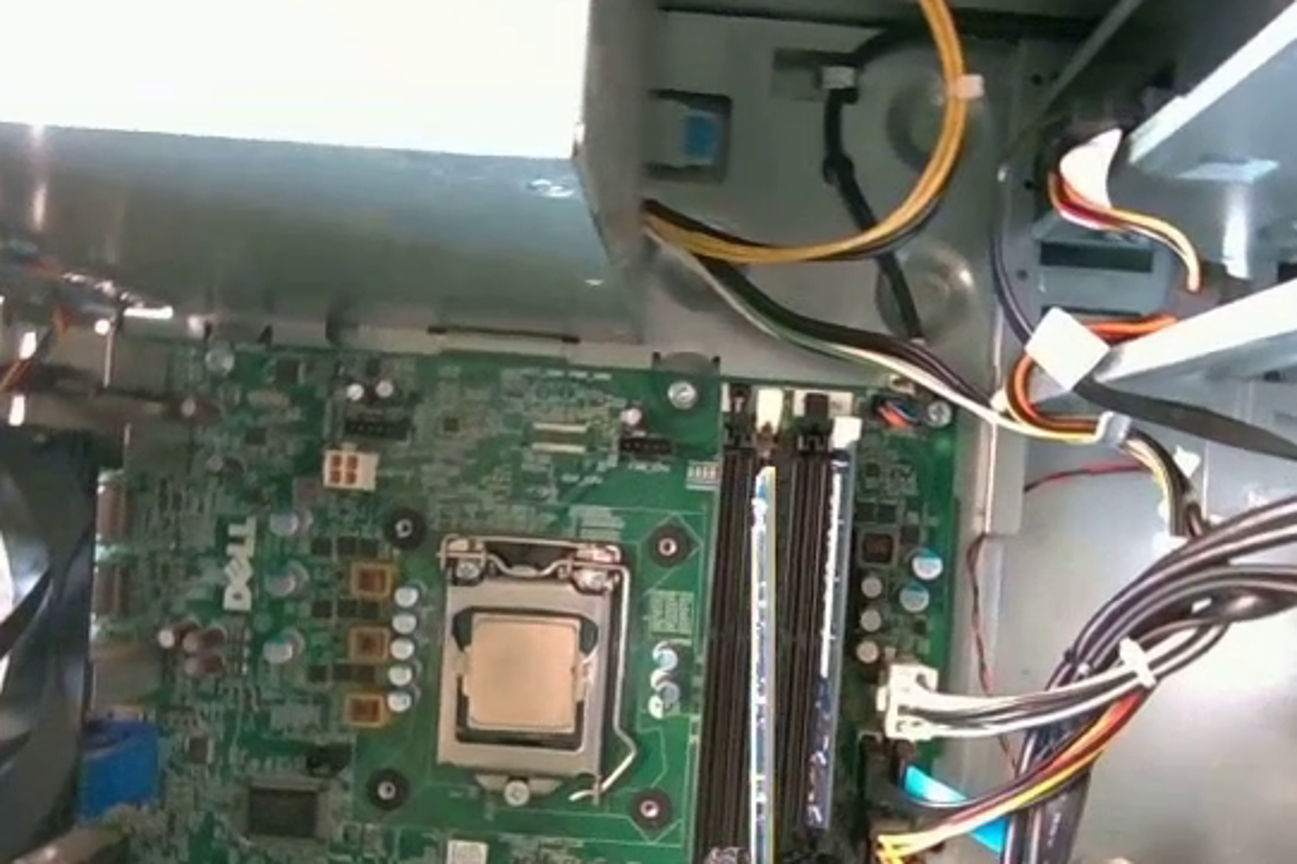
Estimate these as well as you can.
Which way the CPU socket moves to reach the fan, left or right in the image: left.
In image terms, the vertical direction the CPU socket must move to reach the fan is up.
